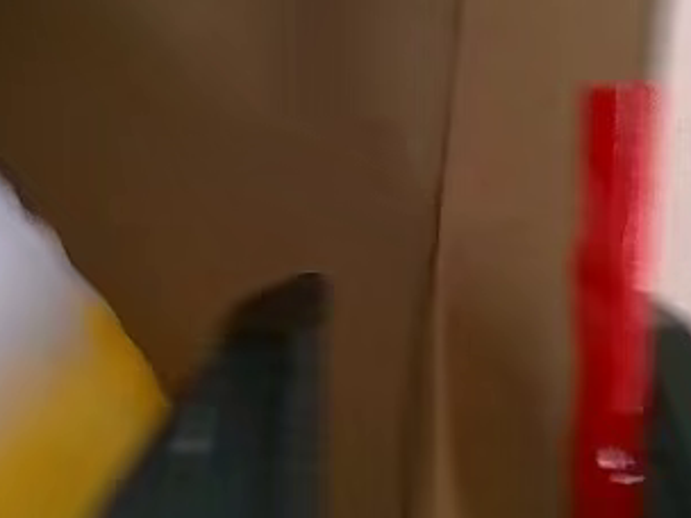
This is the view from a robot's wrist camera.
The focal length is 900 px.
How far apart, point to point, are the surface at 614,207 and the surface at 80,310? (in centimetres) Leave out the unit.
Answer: 6.4
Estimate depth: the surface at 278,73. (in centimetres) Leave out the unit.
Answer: 13.4
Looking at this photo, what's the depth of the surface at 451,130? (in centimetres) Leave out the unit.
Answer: 13.0
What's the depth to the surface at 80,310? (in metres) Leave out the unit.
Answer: 0.102
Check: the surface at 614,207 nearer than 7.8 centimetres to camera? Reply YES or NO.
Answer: YES
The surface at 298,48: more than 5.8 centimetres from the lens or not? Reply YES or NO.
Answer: YES
